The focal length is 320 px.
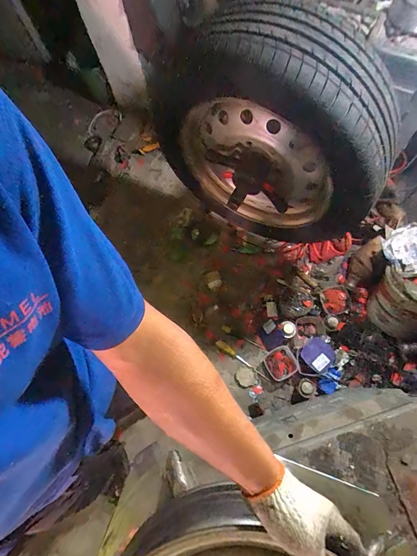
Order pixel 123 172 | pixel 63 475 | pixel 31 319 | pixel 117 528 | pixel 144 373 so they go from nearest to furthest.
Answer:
pixel 31 319 < pixel 144 373 < pixel 63 475 < pixel 117 528 < pixel 123 172

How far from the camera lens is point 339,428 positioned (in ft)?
2.53

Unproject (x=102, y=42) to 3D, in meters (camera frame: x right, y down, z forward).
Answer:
(-0.449, -1.003, 1.392)

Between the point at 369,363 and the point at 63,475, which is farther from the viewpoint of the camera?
the point at 369,363

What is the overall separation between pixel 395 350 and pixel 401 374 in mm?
94

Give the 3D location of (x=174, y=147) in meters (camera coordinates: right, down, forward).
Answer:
(-0.101, -0.386, 0.957)

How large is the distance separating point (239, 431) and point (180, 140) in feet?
2.64

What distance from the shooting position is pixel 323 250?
54.01 inches

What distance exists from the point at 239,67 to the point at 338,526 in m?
0.80

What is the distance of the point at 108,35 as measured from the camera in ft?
4.45

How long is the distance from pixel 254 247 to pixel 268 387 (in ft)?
2.02

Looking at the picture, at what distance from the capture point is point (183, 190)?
5.125 ft

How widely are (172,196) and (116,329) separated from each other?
1.33 m

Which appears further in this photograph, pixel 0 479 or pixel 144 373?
pixel 144 373

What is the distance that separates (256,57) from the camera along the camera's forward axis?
617mm

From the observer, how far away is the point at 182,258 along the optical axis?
1500mm

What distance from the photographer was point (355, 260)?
1.35m

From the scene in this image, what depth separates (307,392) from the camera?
1215 mm

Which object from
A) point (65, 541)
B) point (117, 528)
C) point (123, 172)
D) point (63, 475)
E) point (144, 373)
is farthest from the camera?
point (123, 172)

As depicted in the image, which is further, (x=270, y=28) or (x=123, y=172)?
(x=123, y=172)

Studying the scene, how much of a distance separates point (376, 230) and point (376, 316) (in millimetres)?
460

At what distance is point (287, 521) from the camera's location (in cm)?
33.1

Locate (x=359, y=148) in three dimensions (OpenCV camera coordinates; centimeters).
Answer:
(32.3, -27.6, 67.7)
